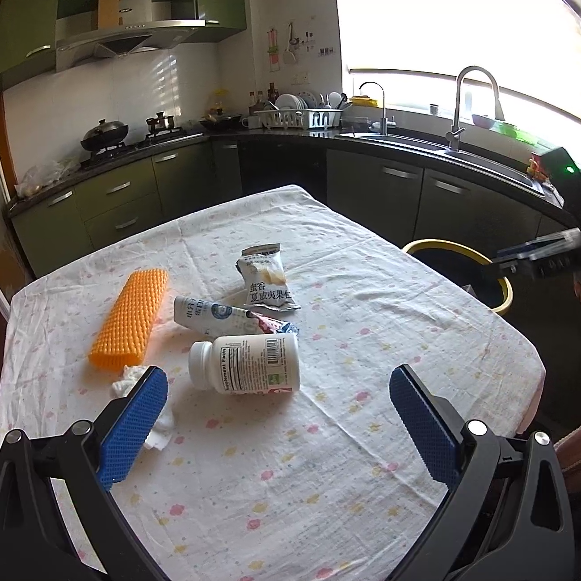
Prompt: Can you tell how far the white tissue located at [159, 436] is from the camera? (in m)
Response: 0.176 m

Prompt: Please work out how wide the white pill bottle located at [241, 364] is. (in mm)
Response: 43 mm

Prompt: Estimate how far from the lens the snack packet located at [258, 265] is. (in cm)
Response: 30.4 cm

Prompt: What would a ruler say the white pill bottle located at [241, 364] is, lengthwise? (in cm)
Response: 8.2 cm

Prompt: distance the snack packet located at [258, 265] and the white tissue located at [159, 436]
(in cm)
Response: 20.3 cm

